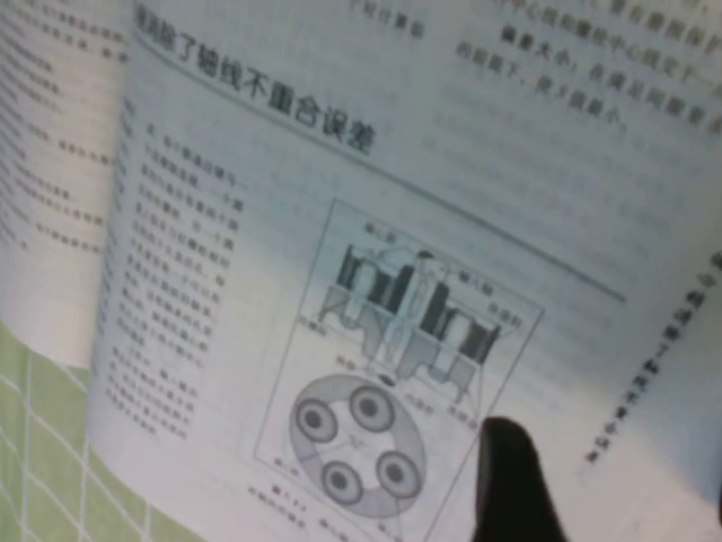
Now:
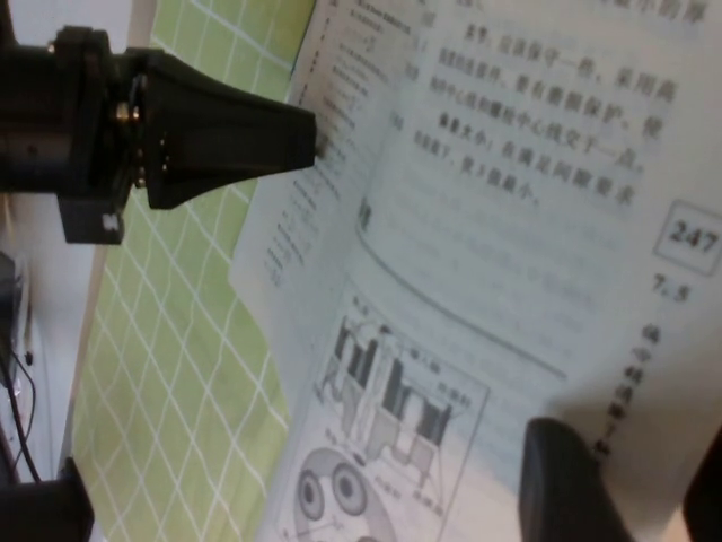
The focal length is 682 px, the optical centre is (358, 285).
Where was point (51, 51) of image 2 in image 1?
out of view
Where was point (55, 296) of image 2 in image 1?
out of view
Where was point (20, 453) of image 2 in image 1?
out of view
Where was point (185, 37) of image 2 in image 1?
out of view
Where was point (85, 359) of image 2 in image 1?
out of view
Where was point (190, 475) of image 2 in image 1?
out of view
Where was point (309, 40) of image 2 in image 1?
out of view
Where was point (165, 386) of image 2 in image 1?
out of view
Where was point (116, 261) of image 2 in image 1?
out of view
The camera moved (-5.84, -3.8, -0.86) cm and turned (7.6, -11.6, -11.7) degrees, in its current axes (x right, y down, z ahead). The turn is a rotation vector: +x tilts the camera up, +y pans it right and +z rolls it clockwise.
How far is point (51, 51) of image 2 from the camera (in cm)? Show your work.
In image 1: out of view, so can't triangulate
Depth by eye ≈ 26.4 cm
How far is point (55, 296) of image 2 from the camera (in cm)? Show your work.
In image 1: out of view, so can't triangulate
Depth by eye ≈ 71.9 cm
